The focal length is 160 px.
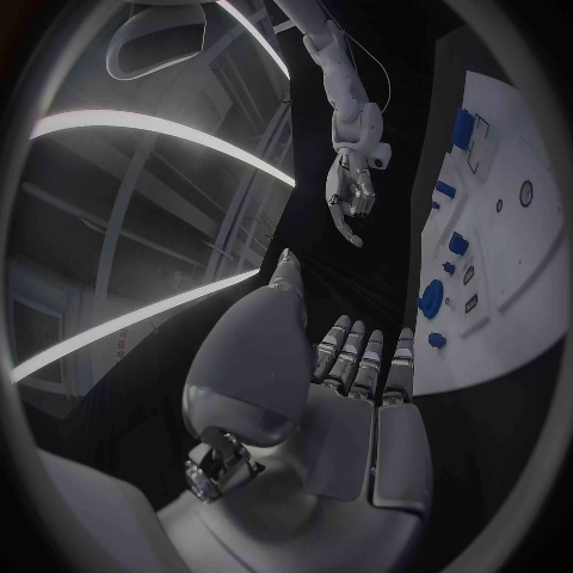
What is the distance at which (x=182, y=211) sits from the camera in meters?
1.946

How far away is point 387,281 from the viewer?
1072 millimetres

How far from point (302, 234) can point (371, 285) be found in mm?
767

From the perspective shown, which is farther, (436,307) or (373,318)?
(373,318)

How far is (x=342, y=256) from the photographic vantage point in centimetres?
128.5

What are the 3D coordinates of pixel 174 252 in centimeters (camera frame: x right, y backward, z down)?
(-179.5, -217.7, -45.3)

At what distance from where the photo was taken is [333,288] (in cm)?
117.5

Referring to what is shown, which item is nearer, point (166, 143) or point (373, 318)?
point (373, 318)

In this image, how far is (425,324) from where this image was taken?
20.6cm

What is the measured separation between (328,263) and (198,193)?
7.641 feet

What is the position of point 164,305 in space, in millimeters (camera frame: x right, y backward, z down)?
(-1286, -1389, 136)

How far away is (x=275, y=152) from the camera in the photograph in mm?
2862

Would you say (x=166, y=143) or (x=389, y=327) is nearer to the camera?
(x=389, y=327)

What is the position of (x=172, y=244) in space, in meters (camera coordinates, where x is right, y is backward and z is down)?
(-1.823, -2.137, -0.555)

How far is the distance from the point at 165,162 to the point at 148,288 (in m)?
1.560

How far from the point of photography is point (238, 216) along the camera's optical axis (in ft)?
8.912

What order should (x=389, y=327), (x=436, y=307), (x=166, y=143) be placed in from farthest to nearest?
(x=166, y=143) → (x=389, y=327) → (x=436, y=307)

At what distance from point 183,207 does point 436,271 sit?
263.2cm

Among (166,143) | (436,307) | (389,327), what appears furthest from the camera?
(166,143)

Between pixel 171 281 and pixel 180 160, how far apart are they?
158.5 cm

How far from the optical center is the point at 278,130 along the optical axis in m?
2.779

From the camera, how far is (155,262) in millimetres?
2082

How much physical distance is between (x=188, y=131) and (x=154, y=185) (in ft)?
3.150
